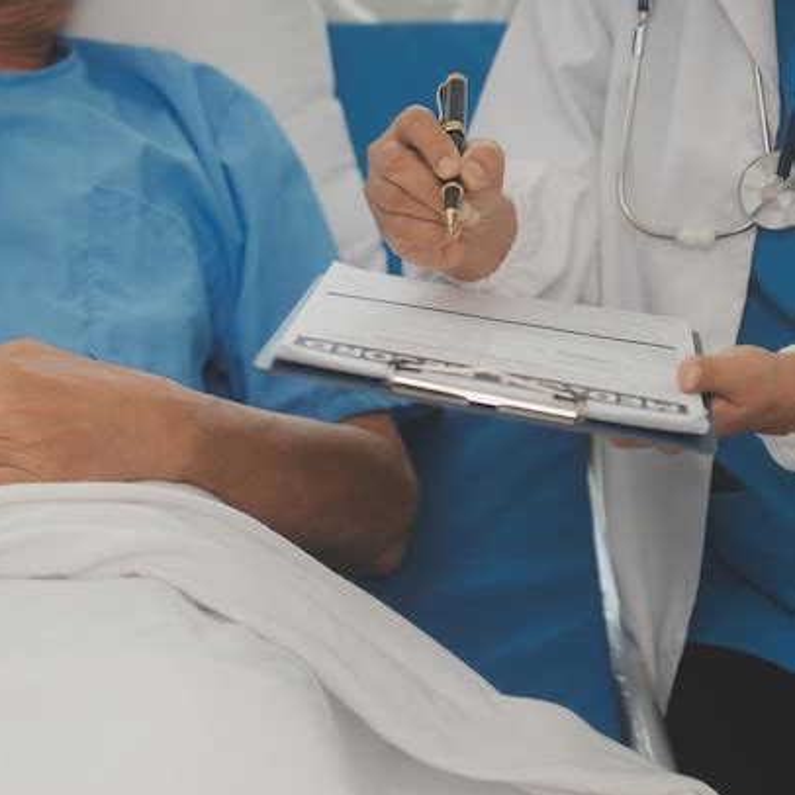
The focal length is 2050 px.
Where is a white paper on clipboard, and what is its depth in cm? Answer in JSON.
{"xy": [494, 351], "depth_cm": 105.5}
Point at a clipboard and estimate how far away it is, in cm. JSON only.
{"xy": [455, 380], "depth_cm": 100.2}
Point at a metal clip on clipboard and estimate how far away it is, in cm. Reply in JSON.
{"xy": [484, 390], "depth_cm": 99.0}
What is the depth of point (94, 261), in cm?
130.6
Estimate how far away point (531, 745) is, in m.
1.079
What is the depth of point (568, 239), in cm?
128.4
